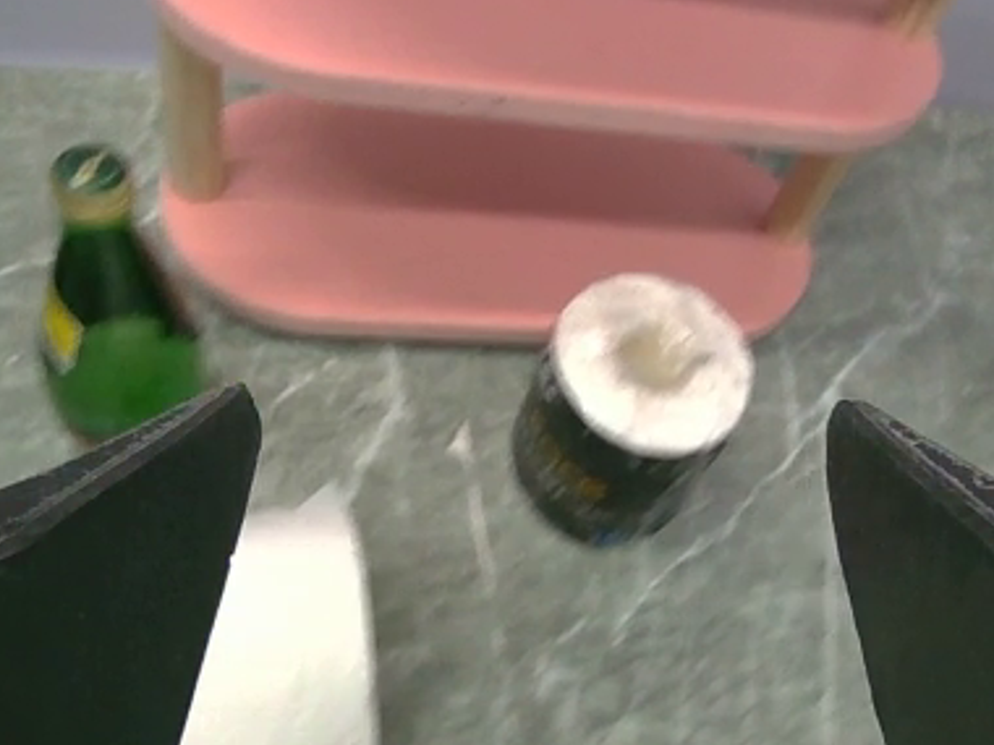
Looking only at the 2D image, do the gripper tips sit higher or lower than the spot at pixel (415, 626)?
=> higher
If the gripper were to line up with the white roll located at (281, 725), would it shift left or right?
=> left
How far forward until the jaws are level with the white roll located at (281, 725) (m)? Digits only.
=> 0.03
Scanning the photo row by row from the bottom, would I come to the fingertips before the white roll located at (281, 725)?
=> no
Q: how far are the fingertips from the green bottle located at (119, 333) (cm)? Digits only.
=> 32
